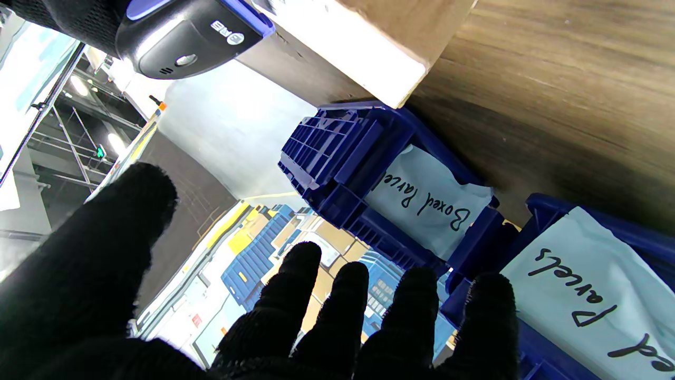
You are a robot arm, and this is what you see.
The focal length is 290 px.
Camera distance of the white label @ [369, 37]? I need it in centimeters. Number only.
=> 13.7
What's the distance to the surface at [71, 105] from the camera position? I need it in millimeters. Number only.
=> 3887
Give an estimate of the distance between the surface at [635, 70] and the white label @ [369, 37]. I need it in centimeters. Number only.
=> 11.2
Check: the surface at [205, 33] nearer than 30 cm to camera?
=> yep
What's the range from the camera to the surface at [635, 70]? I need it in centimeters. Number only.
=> 11.7
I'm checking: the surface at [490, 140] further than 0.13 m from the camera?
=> yep
